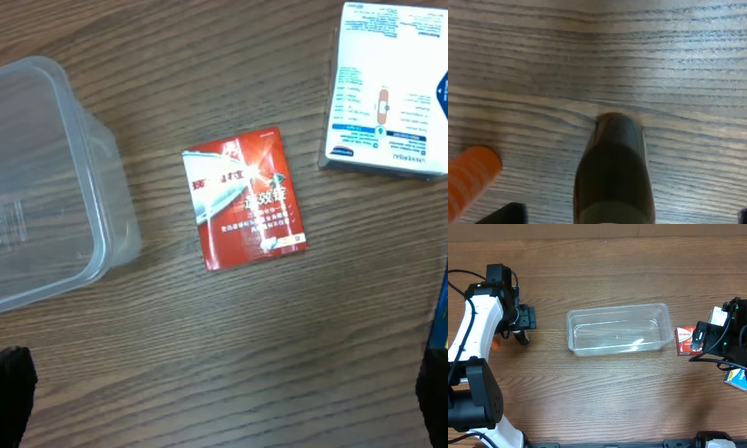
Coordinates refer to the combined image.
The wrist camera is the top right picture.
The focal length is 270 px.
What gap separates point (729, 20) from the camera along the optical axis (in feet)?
0.47

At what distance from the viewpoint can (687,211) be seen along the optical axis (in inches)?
7.05

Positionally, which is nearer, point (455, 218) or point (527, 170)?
point (455, 218)

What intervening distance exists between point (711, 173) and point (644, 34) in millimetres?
99

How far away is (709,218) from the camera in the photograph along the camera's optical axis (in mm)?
178

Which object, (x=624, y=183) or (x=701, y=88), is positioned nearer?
(x=624, y=183)

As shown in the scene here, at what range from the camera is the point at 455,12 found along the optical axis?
0.542 feet

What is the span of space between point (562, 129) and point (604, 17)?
0.239 feet

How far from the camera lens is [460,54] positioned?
0.561 feet

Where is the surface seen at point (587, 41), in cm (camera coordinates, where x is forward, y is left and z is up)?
(15.9, 0.5, 4.0)

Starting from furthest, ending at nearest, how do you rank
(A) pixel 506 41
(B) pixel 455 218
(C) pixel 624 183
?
(A) pixel 506 41, (B) pixel 455 218, (C) pixel 624 183

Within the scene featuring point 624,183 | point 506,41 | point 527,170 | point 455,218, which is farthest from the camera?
point 527,170

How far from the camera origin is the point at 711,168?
0.553 feet

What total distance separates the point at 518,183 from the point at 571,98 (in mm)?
72

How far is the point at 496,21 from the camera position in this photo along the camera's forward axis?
0.16 metres

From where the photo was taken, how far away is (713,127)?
16.1 cm

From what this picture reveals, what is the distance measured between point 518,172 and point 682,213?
11.6 cm

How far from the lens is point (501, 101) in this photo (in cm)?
17.6

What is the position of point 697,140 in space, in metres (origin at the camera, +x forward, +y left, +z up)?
(0.165, -0.063, -0.018)

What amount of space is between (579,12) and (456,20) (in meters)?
0.07

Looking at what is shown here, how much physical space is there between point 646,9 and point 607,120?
6.8 centimetres

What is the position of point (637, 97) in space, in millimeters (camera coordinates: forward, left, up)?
(163, -25, 9)

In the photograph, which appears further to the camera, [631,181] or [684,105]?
[684,105]
